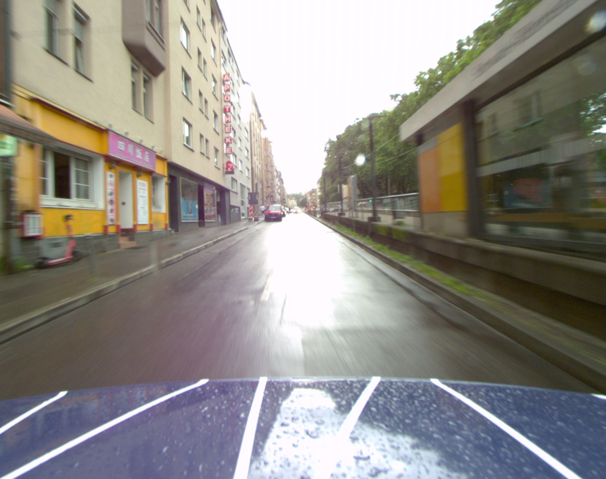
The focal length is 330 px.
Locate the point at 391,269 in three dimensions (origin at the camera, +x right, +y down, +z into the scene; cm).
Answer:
(215, 73, 889)

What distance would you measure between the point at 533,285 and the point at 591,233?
0.91 metres

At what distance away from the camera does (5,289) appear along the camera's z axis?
18.7 ft

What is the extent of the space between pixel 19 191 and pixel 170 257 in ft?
13.9

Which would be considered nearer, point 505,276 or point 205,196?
point 505,276

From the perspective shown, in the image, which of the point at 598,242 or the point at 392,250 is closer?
the point at 598,242

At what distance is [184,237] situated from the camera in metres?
15.8

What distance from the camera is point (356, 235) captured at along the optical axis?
53.8 ft

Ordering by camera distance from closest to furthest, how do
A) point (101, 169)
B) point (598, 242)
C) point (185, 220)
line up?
point (598, 242)
point (101, 169)
point (185, 220)

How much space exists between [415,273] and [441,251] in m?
1.24

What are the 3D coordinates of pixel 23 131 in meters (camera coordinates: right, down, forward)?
(-5.29, -2.01, 5.55)

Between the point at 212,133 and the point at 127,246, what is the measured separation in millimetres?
13906

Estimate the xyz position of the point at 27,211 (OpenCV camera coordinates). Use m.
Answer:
(-6.16, -0.60, 6.72)

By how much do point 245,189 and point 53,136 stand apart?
33236 millimetres

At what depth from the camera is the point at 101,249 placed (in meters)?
9.60

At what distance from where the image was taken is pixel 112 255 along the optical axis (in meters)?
10.0

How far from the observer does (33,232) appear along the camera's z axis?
6.73 metres

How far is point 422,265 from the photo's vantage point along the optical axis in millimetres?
8225

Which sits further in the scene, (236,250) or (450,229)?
(236,250)

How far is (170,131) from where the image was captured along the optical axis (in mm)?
14725

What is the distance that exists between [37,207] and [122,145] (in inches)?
164

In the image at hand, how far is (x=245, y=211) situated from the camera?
40452mm

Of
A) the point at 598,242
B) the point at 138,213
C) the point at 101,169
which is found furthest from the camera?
the point at 138,213
